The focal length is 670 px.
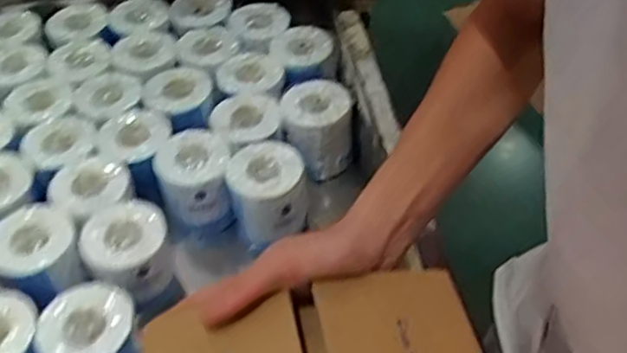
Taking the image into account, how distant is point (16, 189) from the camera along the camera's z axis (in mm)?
821

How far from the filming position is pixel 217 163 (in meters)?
0.818

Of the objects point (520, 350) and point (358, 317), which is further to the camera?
point (520, 350)

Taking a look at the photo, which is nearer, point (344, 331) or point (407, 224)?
point (344, 331)

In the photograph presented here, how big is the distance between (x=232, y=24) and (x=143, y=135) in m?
0.249

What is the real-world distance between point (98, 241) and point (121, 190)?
8.0 centimetres

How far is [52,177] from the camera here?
813mm

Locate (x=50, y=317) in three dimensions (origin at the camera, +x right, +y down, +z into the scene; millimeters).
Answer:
(-268, 143, 679)

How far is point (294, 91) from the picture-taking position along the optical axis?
909 millimetres

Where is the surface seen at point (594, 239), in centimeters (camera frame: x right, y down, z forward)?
(14.2, 3.2, 33.7)

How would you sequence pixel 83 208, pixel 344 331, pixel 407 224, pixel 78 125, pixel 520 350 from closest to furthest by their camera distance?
pixel 344 331, pixel 407 224, pixel 520 350, pixel 83 208, pixel 78 125

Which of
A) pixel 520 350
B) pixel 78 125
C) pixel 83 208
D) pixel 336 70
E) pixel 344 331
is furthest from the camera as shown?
pixel 336 70

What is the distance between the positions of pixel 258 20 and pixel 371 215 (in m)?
0.640

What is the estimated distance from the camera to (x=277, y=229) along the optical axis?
82.9cm

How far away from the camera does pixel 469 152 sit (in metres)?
0.480

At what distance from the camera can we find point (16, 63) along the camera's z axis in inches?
37.55

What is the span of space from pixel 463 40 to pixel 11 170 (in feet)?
1.963

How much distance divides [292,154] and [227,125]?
0.101 m

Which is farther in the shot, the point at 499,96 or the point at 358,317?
the point at 499,96

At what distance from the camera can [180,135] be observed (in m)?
0.854

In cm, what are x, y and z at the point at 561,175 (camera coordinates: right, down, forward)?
(13.4, -0.1, 36.0)

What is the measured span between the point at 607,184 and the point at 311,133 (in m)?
0.566

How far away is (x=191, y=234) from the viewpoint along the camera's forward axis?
87.3cm
